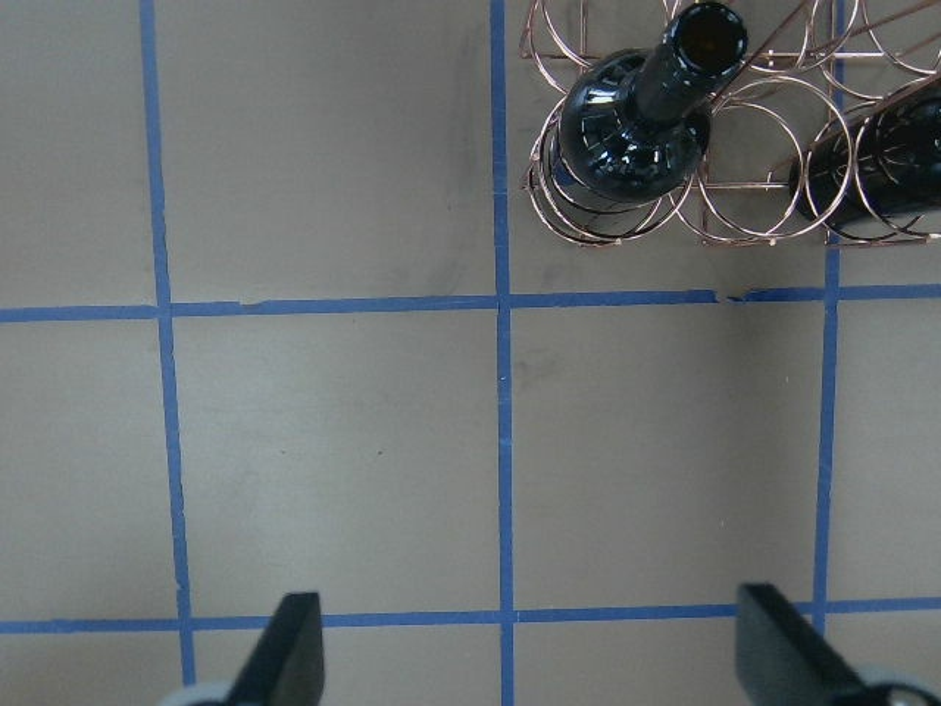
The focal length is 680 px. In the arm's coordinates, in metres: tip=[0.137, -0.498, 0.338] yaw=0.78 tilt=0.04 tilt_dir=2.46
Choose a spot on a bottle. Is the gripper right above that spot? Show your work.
Bottle: pixel (632, 133)
Where the gripper would land: (494, 407)
Offset right in the picture: about 0.059 m
Offset up in the picture: about 0.145 m
Picture right, in the arm's axes = (cos(yaw), sin(yaw)) = (cos(0.78), sin(0.78)) = (0.711, 0.703)
Picture up, in the arm's axes = (-sin(yaw), cos(yaw)) = (-0.703, 0.711)
Move = offset right * picture right + offset up * picture up = 0.059 * (0.711, 0.703) + 0.145 * (-0.703, 0.711) = (-0.060, 0.145) m
New position = tip + move = (0.137, -0.498) + (-0.060, 0.145) = (0.077, -0.353) m
Distance to move = sqrt((-0.060)^2 + 0.145^2) = 0.157 m
Lined up (within 0.02 m)? 0.157 >= 0.02, so no
